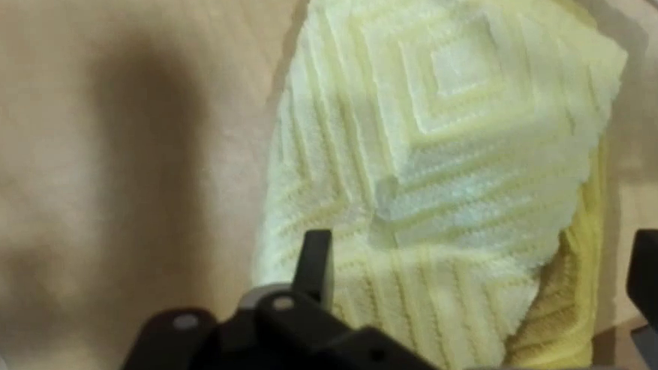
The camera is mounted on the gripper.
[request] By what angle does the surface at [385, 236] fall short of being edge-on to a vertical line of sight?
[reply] about 76 degrees
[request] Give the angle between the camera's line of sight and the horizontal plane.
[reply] about 71 degrees
